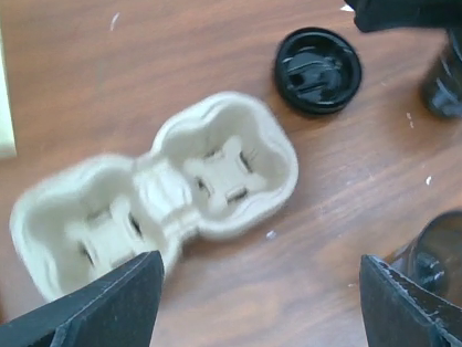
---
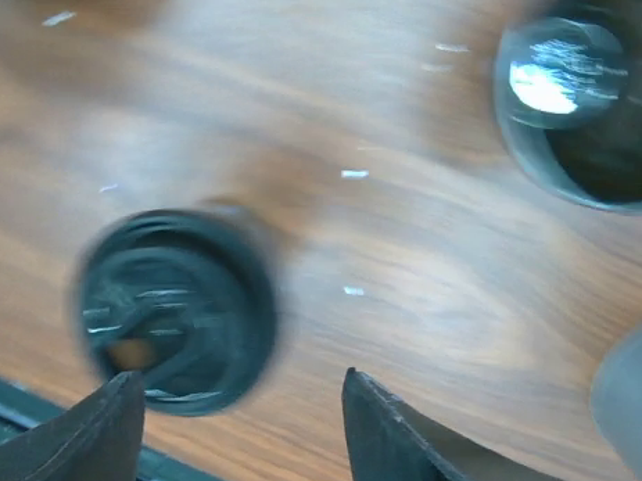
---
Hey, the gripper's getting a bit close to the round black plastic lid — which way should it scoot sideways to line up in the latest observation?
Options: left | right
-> left
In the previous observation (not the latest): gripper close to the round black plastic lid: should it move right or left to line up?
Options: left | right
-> right
